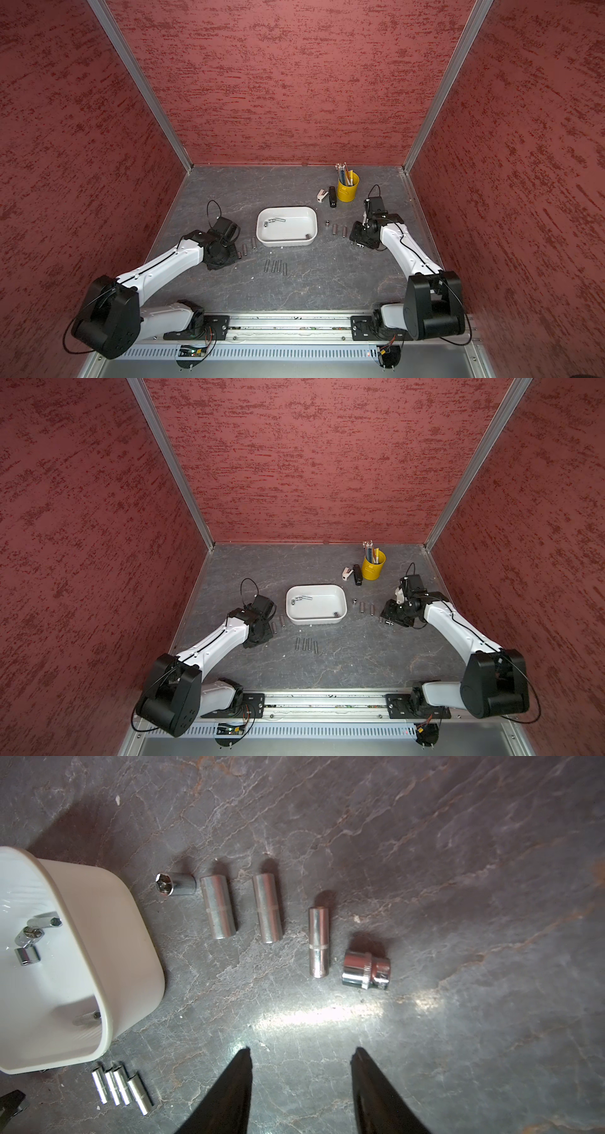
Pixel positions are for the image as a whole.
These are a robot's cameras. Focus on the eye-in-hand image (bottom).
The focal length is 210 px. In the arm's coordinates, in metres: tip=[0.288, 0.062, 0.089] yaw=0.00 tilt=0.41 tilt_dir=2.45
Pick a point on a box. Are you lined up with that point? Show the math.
Box: at (107, 939)
Going straight down, the gripper lands at: (332, 988)
Error right in the picture ~ -0.175 m
Error up in the picture ~ 0.034 m
Picture right, in the arm's axes = (cos(yaw), sin(yaw)) = (cos(0.00), sin(0.00)) = (1.000, 0.000)
Picture up, in the arm's axes = (-sin(yaw), cos(yaw)) = (0.000, 1.000)
Move = error right * picture right + error up * picture up = -0.175 * (1.000, 0.000) + 0.034 * (0.000, 1.000) = (-0.175, 0.034) m
New position = tip + move = (0.288, 0.062) + (-0.175, 0.034) = (0.113, 0.096) m
Length of the move = sqrt((-0.175)**2 + 0.034**2) = 0.178 m
Lined up (within 0.02 m)? 0.178 >= 0.02, so no
